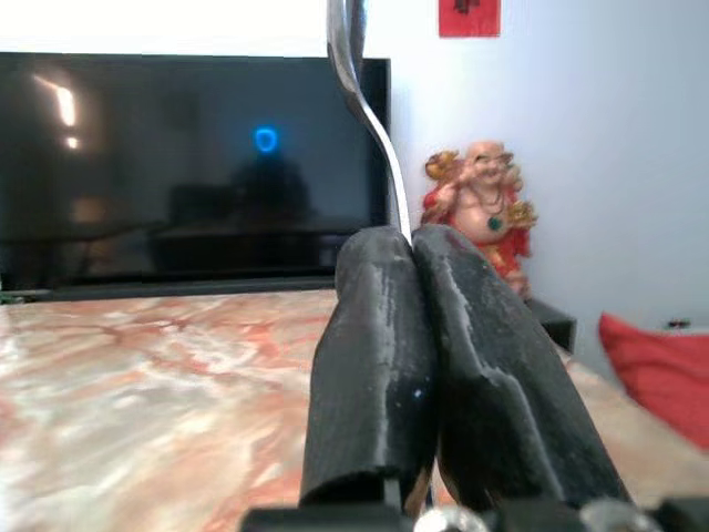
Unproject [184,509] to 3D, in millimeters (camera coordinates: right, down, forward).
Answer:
(-118, 171, 307)

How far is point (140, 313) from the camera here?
2.429 ft

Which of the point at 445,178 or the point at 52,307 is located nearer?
the point at 52,307

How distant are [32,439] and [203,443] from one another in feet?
0.505

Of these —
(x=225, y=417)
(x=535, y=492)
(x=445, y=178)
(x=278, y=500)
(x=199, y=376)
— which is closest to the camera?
(x=535, y=492)

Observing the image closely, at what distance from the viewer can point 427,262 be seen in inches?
3.02

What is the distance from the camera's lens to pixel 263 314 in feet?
2.391

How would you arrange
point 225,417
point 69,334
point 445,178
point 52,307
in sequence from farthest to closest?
point 445,178
point 52,307
point 69,334
point 225,417

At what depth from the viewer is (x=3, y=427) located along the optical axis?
41.0 centimetres

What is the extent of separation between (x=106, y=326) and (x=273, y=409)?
38.9 cm

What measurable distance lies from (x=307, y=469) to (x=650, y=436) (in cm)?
45.5

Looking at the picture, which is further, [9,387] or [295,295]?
[295,295]

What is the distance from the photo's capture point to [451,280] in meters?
0.069

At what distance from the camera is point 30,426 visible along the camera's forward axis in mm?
409

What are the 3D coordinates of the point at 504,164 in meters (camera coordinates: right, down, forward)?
(0.426, -0.279, 1.274)

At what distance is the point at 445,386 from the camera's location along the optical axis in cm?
6.3

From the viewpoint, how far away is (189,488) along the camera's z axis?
32.7cm

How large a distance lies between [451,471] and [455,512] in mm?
16

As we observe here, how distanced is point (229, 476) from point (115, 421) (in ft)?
0.492

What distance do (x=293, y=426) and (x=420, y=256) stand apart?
0.365 meters

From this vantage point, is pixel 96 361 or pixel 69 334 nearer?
pixel 96 361

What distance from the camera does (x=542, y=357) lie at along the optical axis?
0.211 feet

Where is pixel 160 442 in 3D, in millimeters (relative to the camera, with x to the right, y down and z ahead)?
(-168, 155, 382)
